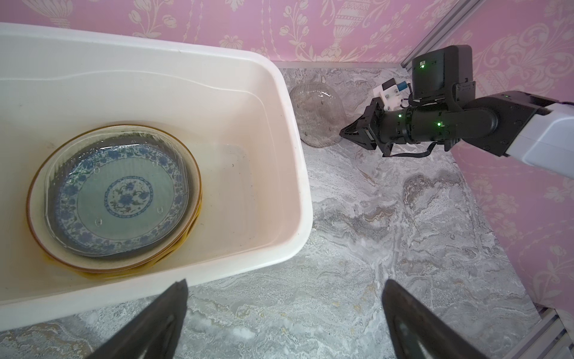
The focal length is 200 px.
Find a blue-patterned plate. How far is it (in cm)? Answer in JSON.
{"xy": [118, 191], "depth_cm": 26.7}
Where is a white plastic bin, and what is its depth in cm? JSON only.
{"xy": [80, 81], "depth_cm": 22.9}
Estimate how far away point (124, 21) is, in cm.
35.9
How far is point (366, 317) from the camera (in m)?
0.358
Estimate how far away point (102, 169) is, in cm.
26.9
